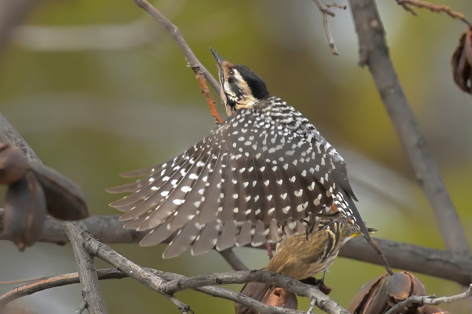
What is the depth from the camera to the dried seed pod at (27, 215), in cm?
377.7
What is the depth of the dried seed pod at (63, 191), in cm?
392.7
